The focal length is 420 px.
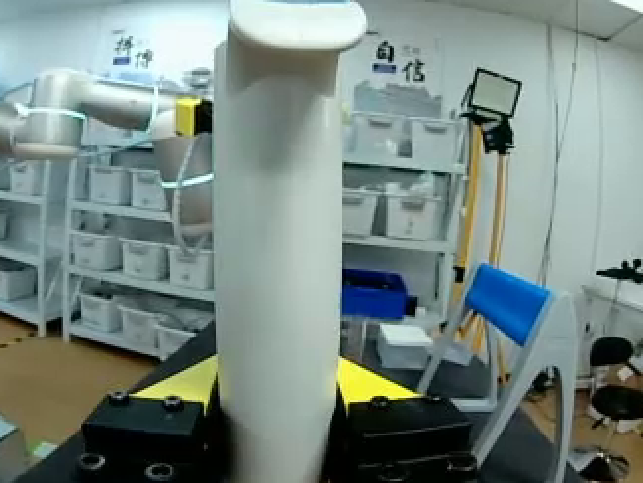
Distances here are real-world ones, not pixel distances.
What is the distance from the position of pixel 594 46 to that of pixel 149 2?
11.735 ft

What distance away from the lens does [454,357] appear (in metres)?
0.90

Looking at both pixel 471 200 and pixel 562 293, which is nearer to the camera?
pixel 562 293

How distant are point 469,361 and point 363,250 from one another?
6.184 ft

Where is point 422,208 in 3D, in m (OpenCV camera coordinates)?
(0.520, -0.162, 2.101)

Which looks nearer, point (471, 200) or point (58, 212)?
point (471, 200)

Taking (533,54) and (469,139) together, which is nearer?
(469,139)

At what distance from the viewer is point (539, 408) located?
2247 millimetres

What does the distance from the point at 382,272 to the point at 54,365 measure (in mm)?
2154

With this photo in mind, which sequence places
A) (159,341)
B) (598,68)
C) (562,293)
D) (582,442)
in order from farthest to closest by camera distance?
1. (598,68)
2. (159,341)
3. (582,442)
4. (562,293)

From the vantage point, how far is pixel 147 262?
229.7 centimetres

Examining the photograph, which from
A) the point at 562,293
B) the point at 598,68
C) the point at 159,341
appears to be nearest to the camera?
the point at 562,293

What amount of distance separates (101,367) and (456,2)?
3.37 m

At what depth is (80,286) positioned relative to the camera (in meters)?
2.54

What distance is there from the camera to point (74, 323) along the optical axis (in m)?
2.45

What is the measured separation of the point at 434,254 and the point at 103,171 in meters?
2.19

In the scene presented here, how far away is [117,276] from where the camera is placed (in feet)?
7.53

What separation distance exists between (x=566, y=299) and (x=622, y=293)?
221.1cm

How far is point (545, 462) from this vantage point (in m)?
0.49

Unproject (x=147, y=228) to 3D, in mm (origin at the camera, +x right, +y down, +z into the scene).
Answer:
(-1225, -80, 2772)

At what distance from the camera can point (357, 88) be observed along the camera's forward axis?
8.708 feet

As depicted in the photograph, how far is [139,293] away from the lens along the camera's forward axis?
2.64 metres

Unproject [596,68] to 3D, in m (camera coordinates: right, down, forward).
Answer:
(2.191, -1.273, 2.534)
